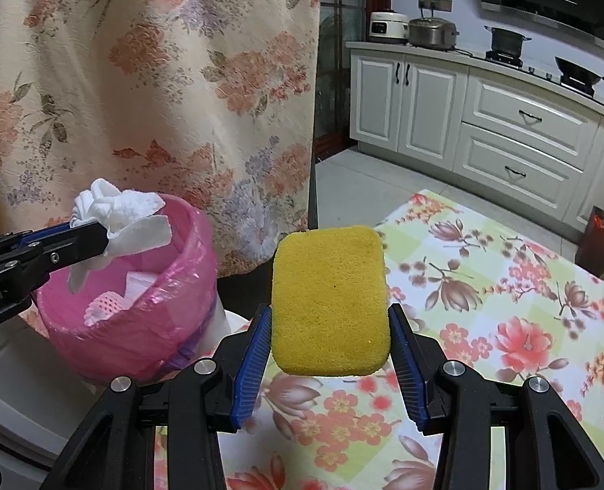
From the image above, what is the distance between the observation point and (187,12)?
0.288 meters

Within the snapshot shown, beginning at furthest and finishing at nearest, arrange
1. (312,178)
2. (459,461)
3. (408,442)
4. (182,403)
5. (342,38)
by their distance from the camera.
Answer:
(342,38), (312,178), (408,442), (182,403), (459,461)

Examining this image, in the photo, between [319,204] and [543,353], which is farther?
[319,204]

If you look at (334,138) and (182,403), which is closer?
(182,403)

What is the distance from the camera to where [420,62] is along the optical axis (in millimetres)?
1276

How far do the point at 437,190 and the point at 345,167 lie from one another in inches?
23.55

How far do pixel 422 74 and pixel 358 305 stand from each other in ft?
5.418

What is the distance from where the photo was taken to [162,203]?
0.550 feet

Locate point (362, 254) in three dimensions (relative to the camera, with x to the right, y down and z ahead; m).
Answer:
(0.026, 0.004, 0.126)

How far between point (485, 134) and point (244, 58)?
1.373 metres

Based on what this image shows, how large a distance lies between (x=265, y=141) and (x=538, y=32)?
189.1cm

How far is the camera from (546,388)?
0.050 m

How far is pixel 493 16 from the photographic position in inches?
44.05

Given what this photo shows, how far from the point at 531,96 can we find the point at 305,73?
1.225 metres

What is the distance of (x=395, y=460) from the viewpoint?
178 millimetres

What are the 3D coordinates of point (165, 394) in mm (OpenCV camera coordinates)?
(-40, 42, 69)

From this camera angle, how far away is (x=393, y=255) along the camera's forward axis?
1.164 ft

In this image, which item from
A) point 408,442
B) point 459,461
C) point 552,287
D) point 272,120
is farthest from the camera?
point 272,120

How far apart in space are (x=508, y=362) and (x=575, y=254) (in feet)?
4.958

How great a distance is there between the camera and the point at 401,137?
1641mm

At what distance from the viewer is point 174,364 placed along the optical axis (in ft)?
0.890

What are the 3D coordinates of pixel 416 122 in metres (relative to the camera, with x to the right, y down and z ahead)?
(0.657, -0.718, 1.506)

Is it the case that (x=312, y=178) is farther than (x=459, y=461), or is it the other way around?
(x=312, y=178)
